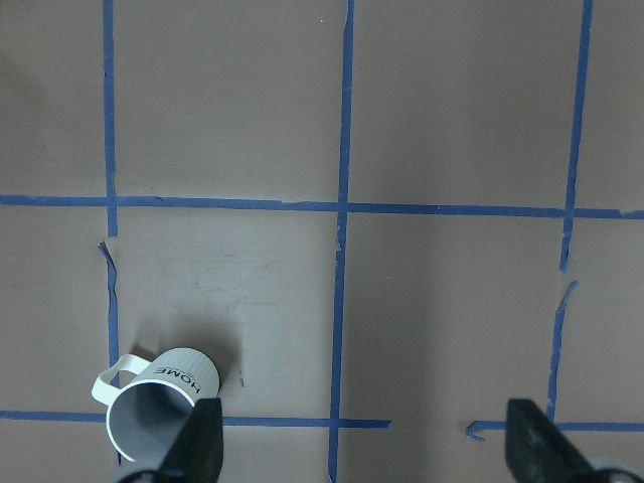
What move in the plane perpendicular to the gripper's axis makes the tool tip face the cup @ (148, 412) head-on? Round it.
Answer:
left by 19 cm; down by 15 cm
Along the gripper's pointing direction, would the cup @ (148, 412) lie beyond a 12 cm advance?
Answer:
yes
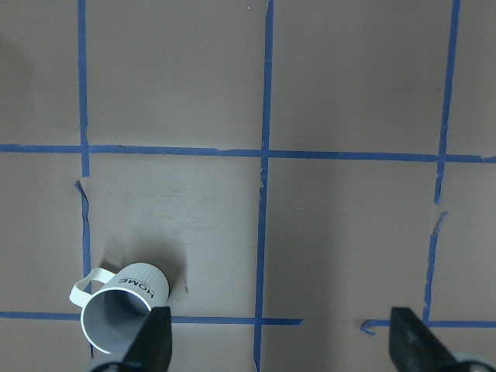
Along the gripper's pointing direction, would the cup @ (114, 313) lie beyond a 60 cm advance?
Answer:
no
